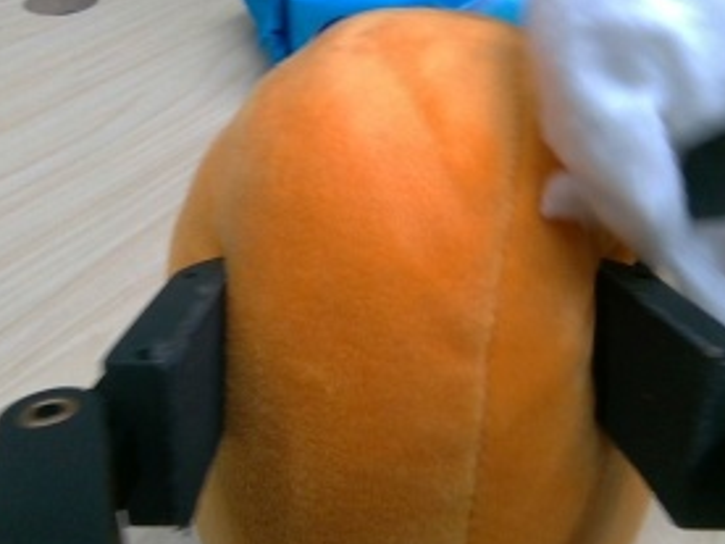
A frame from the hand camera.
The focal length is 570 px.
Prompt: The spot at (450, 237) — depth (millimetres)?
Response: 76 millimetres.

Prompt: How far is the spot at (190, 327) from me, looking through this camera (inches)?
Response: 2.8 inches.

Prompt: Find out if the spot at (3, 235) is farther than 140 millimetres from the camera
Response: Yes.

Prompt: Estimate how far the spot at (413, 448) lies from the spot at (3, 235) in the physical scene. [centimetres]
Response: 23.0 centimetres.

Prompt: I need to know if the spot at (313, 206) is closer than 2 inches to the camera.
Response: No.

